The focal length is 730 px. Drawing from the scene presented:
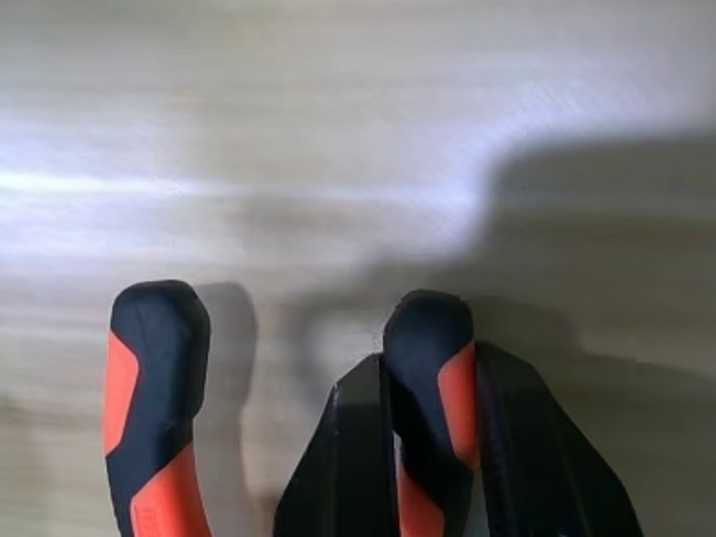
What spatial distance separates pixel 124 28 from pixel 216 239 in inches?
1.97

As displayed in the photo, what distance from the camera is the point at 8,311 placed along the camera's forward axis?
174mm

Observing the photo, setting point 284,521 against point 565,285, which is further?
point 565,285

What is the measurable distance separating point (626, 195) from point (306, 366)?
7.3 cm

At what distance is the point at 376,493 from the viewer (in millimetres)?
91

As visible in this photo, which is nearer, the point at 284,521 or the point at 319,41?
the point at 284,521

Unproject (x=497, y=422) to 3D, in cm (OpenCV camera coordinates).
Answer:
(2.0, 2.3, 10.4)

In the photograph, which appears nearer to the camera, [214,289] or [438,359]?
[438,359]

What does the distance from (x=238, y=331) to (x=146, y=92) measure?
5.5 cm

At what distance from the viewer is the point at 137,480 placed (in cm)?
12.0

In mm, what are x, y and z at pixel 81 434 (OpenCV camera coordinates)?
(-65, 40, 172)

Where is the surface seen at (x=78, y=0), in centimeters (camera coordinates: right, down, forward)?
(-6.1, -5.9, 16.7)

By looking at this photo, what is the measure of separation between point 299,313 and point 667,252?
2.93 inches

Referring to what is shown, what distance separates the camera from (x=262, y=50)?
15.3 centimetres

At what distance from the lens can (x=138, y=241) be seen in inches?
6.46

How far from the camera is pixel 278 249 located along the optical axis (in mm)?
154

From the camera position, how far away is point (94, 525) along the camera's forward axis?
172mm

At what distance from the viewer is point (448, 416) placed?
0.115 metres

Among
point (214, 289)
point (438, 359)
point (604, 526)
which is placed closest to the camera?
point (604, 526)

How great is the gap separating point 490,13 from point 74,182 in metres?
0.097

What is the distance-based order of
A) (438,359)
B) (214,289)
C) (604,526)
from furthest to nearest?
(214,289) → (438,359) → (604,526)

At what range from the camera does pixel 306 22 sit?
151mm

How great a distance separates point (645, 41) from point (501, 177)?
0.118 feet
